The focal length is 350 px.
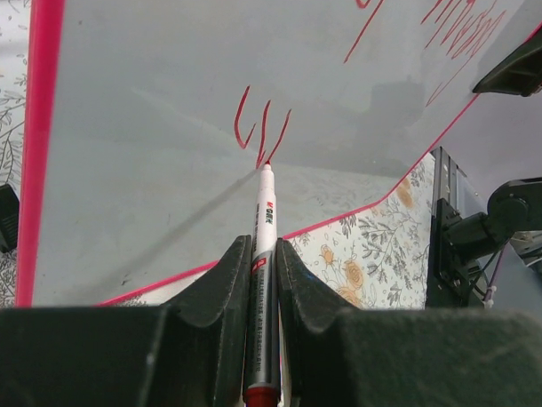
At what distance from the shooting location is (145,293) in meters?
0.221

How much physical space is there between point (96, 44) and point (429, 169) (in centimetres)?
66.7

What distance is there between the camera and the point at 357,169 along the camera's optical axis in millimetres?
317

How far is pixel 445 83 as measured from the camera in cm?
29.3

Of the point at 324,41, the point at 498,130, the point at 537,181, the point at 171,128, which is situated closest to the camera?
the point at 171,128

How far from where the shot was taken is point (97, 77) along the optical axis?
0.327 feet

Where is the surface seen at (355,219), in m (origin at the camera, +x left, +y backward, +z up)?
(-0.101, -0.416, -0.019)

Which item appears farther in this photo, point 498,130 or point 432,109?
point 498,130

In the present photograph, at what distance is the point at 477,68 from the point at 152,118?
1.028ft

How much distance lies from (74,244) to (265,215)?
0.269ft

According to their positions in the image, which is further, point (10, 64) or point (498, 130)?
point (498, 130)

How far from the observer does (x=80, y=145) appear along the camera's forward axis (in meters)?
0.112

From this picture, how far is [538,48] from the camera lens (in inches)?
13.45

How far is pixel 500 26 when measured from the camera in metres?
0.274

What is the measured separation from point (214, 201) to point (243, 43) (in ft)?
0.312

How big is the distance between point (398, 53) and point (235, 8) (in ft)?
0.424

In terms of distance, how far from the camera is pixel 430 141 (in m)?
0.407

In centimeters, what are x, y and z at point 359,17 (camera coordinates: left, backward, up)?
(-4.1, -16.1, 8.7)

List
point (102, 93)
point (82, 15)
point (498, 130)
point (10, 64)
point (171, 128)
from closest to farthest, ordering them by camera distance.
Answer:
1. point (82, 15)
2. point (102, 93)
3. point (171, 128)
4. point (10, 64)
5. point (498, 130)

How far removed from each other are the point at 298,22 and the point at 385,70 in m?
0.095

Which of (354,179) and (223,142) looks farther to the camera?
(354,179)

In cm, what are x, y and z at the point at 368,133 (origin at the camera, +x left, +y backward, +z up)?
(-7.5, -27.0, 5.4)

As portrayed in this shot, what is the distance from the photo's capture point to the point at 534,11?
299mm
